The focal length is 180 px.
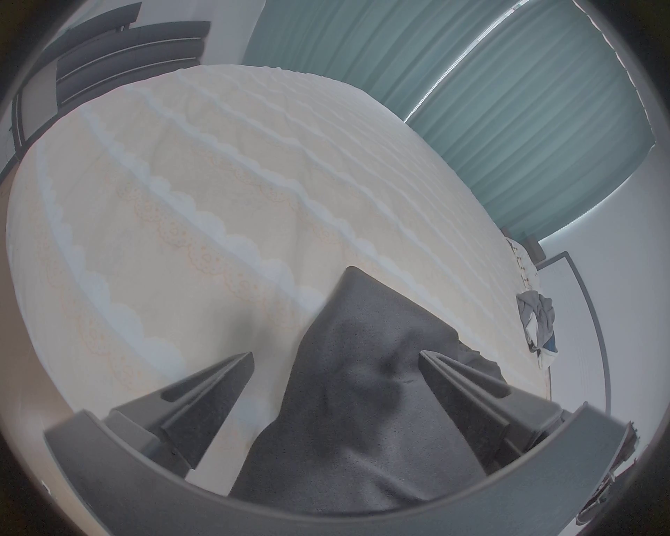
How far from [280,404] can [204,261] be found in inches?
3.72

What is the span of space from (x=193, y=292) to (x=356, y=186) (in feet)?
0.665

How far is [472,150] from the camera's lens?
1.023 metres

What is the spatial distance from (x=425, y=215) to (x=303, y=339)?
28.7 cm

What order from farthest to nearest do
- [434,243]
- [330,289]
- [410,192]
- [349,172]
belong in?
[410,192]
[434,243]
[349,172]
[330,289]

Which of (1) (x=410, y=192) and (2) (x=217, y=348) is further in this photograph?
(1) (x=410, y=192)

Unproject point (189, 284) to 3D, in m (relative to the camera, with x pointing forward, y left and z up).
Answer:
(0.086, 0.082, -0.010)

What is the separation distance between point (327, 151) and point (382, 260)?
0.545 feet

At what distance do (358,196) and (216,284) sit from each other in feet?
0.574

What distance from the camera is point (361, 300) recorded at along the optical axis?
12.9cm

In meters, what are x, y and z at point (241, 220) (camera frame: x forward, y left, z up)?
(0.119, 0.066, 0.034)

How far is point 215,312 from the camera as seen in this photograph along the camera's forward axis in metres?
0.088

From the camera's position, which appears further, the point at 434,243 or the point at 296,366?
the point at 434,243

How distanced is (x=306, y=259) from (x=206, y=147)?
147 millimetres

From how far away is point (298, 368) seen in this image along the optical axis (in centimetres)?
9.6

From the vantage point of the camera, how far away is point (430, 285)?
206mm

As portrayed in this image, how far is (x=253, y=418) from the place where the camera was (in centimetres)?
7.4

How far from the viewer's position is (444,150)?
1123 millimetres

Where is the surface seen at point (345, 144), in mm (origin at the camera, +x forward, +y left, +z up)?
(259, -19, 201)

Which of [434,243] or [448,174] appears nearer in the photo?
[434,243]

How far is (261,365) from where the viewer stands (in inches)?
3.53

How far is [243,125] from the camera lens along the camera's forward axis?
16.7 centimetres

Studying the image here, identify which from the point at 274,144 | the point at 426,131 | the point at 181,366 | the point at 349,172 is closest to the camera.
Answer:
the point at 181,366
